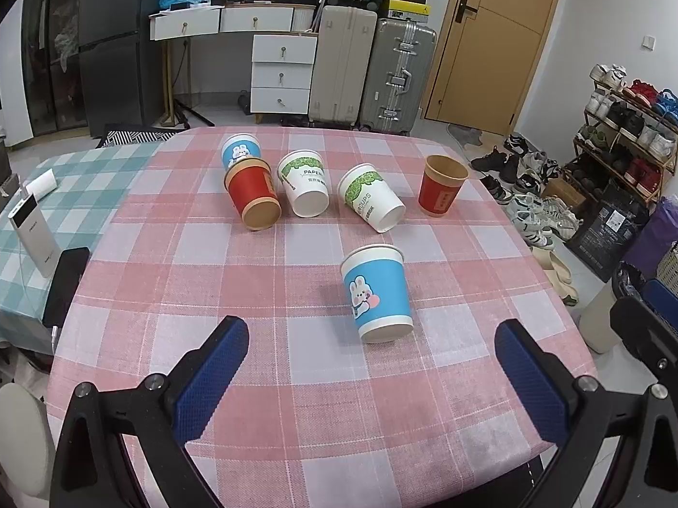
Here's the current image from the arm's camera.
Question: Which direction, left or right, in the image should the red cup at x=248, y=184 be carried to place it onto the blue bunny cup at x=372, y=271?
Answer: right

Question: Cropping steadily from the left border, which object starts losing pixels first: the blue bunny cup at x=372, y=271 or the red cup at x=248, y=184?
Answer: the red cup

